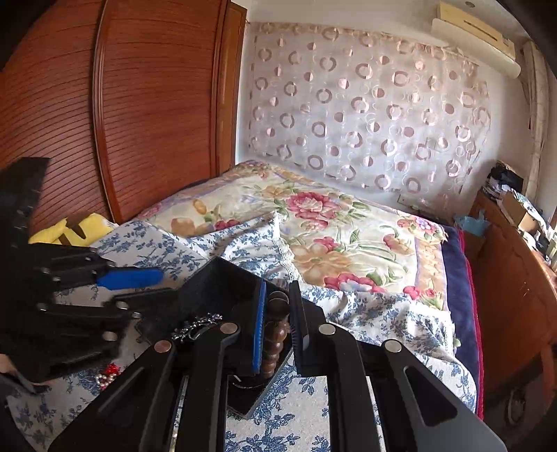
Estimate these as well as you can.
Please tell me the depth of the spot at (x=145, y=288) as seen from the camera. Report lengths in cm.
approximately 16.2 cm
which one closer to camera, the spot at (x=311, y=348) or the spot at (x=205, y=296)?
the spot at (x=311, y=348)
What is the distance between the camera and the spot at (x=94, y=226)? Report lengths in cm.
approximately 47.3 cm
Does the spot at (x=157, y=201) or the spot at (x=355, y=152) sit farther from the camera?
the spot at (x=355, y=152)
how far is the spot at (x=205, y=296) from the spot at (x=157, y=201) in real life
Report lengths in cm.
approximately 93.5 cm
Is the spot at (x=444, y=153) out past 300 cm from the camera? (yes/no)
no
